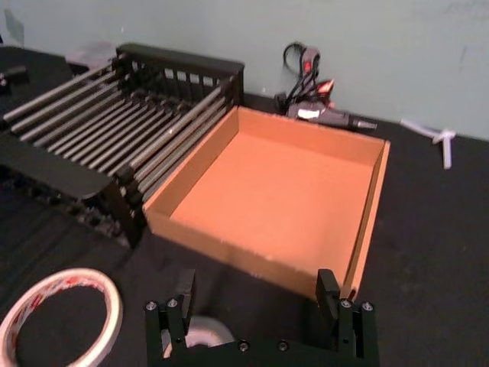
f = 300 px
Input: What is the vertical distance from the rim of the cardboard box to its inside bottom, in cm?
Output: 3.7
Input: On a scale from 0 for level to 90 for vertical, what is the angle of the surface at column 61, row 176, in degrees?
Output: 2
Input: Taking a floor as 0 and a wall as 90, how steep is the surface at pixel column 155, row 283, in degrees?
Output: 0
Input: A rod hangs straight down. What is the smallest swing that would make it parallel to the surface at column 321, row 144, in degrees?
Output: 4
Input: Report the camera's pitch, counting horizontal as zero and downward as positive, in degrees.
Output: 44
